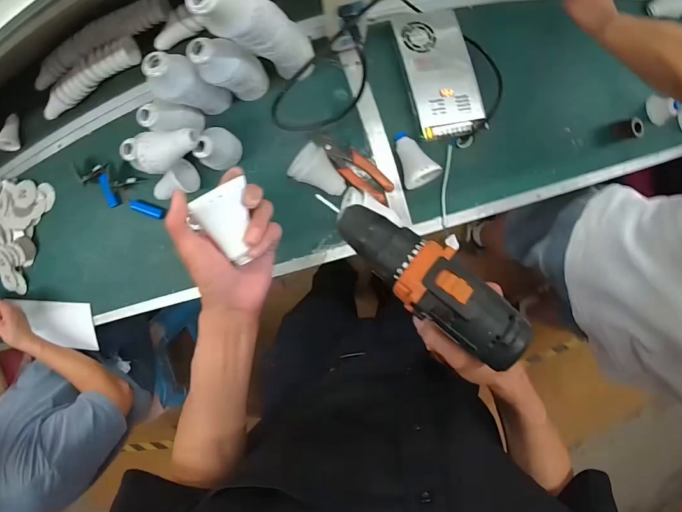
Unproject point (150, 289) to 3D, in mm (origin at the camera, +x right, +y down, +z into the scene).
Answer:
(-373, 67, 707)

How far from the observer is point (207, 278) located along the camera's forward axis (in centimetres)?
35.0

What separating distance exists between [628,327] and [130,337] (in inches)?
43.60

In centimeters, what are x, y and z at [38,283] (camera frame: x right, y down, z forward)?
(-69.2, 6.5, 70.7)

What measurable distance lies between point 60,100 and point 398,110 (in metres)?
0.670

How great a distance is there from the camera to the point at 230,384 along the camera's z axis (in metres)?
0.376

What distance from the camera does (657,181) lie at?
909 millimetres

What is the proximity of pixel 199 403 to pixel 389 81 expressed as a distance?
1.904 ft

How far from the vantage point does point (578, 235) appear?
63.8cm

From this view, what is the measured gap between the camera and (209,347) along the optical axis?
1.202 ft

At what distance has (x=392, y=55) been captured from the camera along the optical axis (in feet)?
2.052

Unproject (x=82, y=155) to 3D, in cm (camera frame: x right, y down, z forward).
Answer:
(-52.5, -21.0, 65.9)

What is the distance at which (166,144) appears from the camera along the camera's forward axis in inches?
20.18

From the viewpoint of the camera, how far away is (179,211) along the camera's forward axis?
12.95 inches

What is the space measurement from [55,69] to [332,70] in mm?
578

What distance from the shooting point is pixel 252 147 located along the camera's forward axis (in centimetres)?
66.7

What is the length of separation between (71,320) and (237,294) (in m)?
0.601
